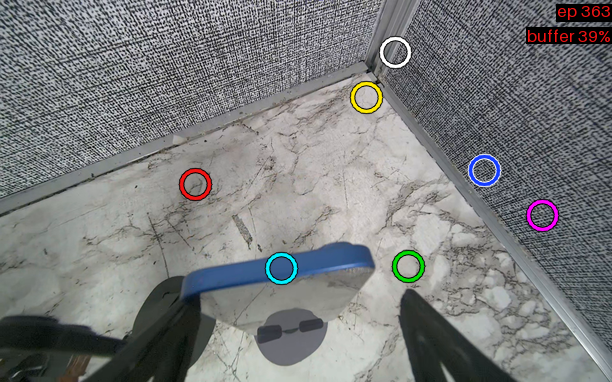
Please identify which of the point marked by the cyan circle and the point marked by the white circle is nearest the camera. The point marked by the cyan circle is closer to the camera.
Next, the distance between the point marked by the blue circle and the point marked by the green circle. Approximately 20.6 centimetres.
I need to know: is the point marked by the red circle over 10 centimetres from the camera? yes
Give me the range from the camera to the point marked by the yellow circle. 35.8 centimetres or so.
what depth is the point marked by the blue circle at I'd estimate 33.2 centimetres.
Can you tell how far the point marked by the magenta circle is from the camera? The point marked by the magenta circle sits about 28.7 centimetres away.
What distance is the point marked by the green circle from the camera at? 26.1 centimetres from the camera.
